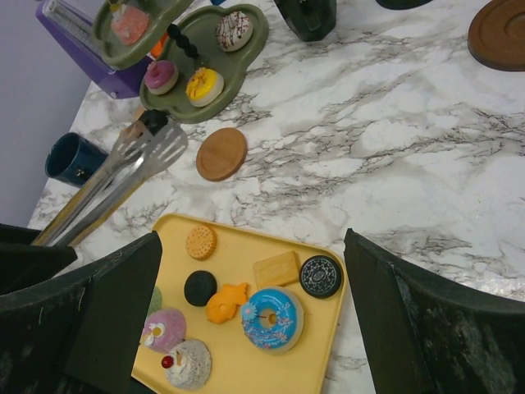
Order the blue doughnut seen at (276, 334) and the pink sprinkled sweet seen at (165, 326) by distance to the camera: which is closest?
The blue doughnut, by the look of it.
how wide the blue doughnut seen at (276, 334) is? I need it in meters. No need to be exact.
I'd estimate 0.06m.
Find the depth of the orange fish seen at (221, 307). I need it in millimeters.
That's 388mm.
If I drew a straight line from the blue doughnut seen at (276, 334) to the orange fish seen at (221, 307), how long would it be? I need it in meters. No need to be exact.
That's roughly 0.09m.
